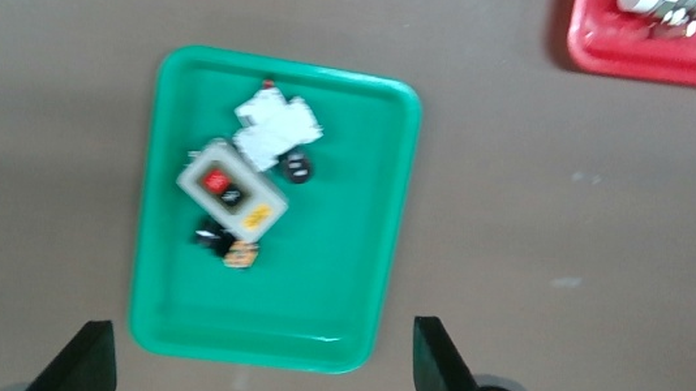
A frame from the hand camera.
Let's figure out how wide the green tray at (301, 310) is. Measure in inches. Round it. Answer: 10
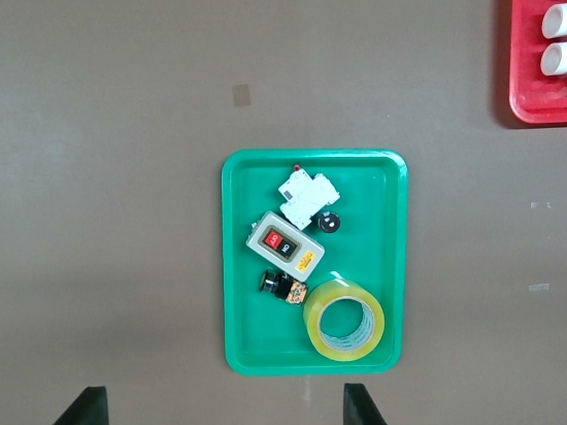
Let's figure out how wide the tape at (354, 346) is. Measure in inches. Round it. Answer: 4
